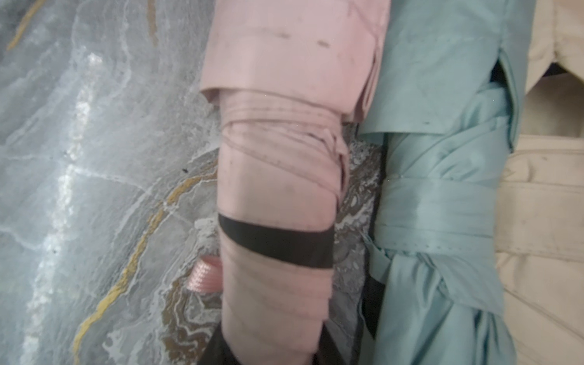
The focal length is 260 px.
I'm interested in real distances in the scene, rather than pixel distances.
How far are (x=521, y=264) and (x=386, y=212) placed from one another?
0.207 ft

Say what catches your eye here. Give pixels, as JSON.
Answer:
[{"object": "pink umbrella", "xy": [274, 206]}, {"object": "smooth pink sleeve", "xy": [298, 18]}]

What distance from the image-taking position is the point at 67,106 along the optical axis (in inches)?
3.42

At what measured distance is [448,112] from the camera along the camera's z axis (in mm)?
106

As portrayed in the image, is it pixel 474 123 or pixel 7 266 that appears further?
pixel 474 123

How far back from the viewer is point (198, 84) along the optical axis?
0.105 m

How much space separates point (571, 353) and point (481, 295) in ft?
0.200

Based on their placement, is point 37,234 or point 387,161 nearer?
point 37,234

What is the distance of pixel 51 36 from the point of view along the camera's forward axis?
0.281 feet

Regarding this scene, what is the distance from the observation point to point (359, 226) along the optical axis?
134 mm

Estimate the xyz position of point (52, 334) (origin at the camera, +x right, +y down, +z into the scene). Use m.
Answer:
(-0.084, 0.050, 0.083)

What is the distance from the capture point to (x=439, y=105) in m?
0.107

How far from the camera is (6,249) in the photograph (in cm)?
7.9

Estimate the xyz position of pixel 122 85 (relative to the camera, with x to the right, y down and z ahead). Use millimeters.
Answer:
(-65, -35, 94)

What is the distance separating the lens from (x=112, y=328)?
9.0 centimetres

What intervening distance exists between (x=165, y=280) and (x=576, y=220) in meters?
0.172

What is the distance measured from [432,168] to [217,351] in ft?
0.321
